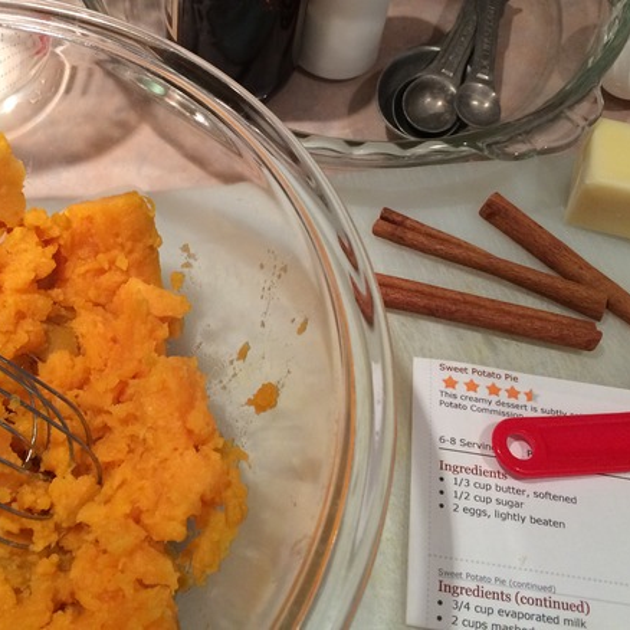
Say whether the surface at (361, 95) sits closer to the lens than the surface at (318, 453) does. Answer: no
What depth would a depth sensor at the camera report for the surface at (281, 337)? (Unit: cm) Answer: 29.2
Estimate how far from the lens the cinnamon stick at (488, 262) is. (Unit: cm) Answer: 34.0
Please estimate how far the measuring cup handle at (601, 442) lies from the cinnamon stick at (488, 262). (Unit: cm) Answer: 7.0
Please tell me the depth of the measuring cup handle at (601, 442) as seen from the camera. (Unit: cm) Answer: 30.6
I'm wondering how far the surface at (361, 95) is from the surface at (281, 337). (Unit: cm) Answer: 13.4
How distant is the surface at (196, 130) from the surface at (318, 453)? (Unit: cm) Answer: 10.8
